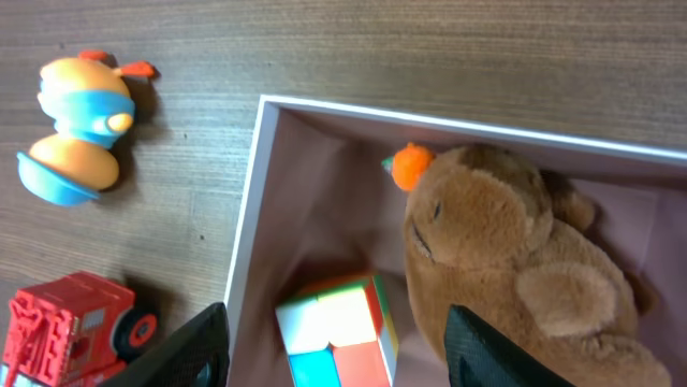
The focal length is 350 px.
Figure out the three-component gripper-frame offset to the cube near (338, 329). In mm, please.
left: 1 mm, down: 62 mm, forward: 57 mm
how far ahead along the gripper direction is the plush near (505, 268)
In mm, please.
39 mm
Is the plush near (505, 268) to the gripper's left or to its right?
right
